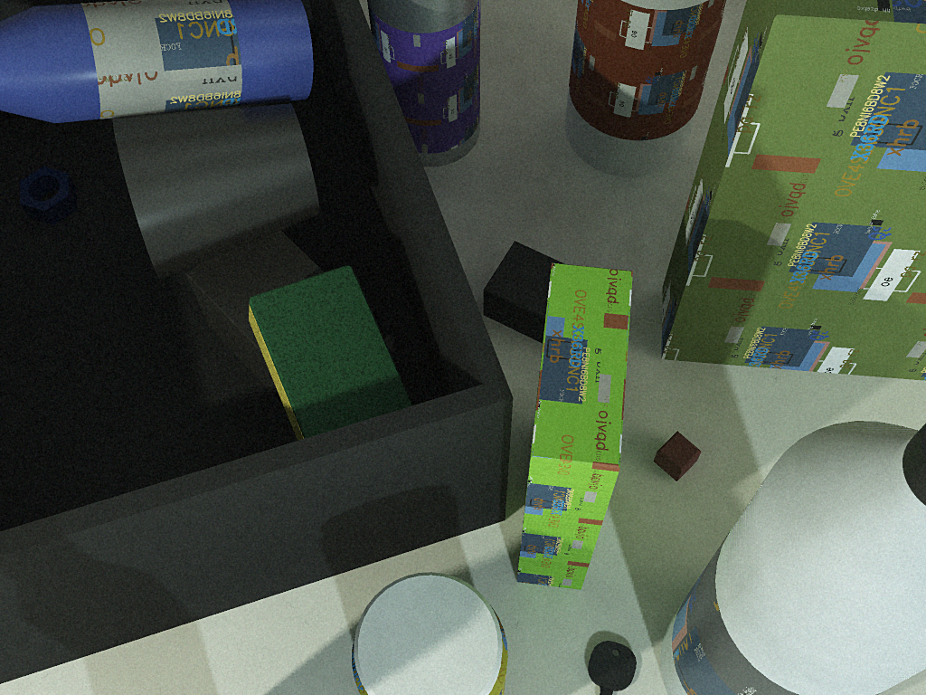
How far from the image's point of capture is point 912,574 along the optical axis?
0.336 metres

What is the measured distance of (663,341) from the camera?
2.194 feet

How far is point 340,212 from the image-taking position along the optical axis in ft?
2.373

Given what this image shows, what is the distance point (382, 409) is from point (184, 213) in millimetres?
147

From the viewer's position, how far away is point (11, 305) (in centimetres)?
69.3

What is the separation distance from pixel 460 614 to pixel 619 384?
0.415 feet

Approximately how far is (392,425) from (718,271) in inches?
8.36

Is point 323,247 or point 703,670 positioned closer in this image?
point 703,670

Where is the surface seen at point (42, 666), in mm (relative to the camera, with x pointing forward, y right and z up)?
(583, -229, -173)

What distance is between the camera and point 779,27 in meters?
0.418

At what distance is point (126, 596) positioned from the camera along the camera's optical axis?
1.749ft

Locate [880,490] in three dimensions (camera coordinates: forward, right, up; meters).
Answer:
(0.335, 0.130, -0.044)

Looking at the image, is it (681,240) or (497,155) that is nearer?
(681,240)

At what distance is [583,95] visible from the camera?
2.273 ft

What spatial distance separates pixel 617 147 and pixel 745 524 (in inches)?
14.40

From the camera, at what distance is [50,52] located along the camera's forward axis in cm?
54.1

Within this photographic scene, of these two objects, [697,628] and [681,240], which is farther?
[681,240]
